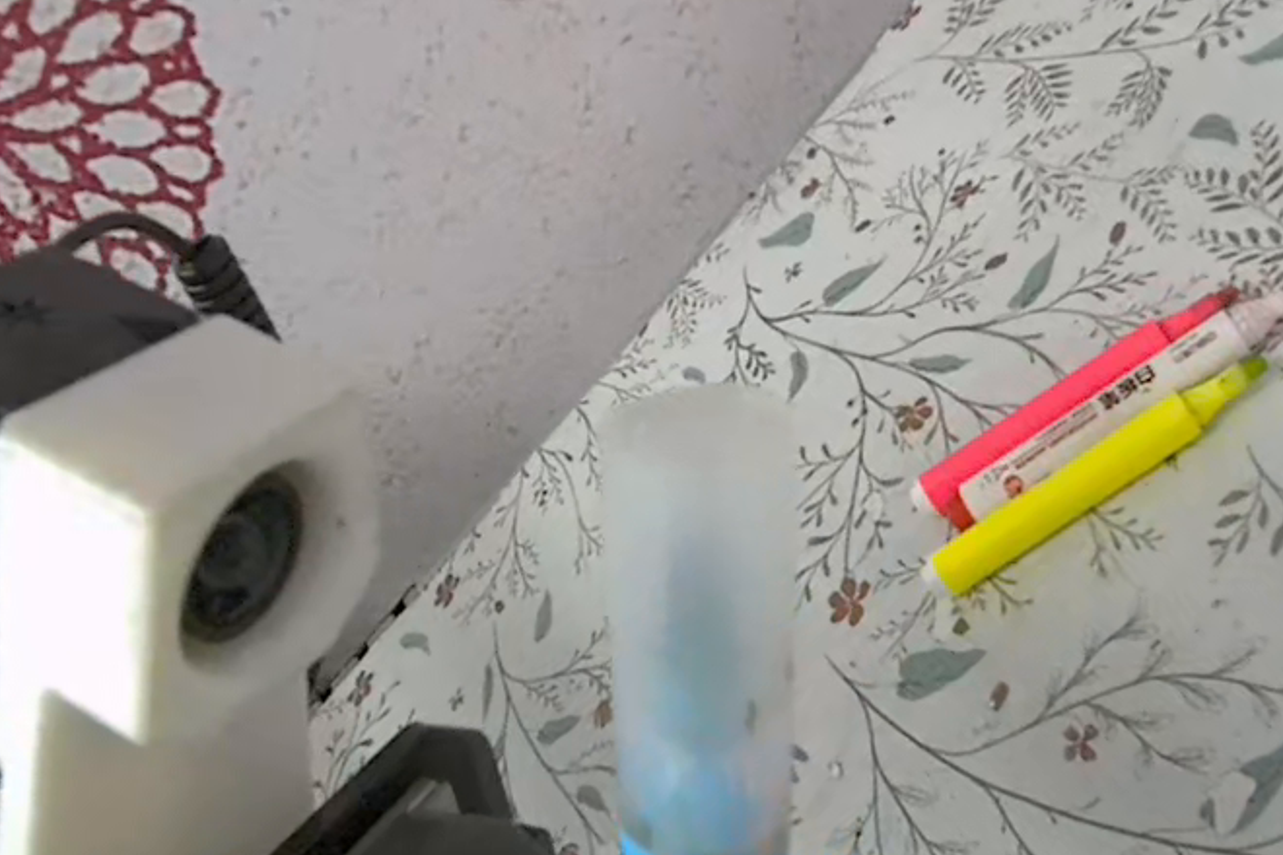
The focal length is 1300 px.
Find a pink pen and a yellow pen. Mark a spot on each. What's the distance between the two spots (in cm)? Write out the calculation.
Pink pen: pixel (1066, 397), depth ≈ 43.6 cm
Yellow pen: pixel (1182, 412), depth ≈ 40.5 cm
Offset across the image ≈ 2.8 cm
Depth offset = 43.6 − 40.5 = 3.1 cm
Straight-line distance = √(offset across the image² + depth offset²) = √(2.8² + 3.1²) = 4.2 cm
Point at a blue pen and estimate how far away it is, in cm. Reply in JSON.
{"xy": [702, 461], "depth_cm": 9.2}
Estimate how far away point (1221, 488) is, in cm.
39.7
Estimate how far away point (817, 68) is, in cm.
73.1
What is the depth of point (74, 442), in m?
0.119
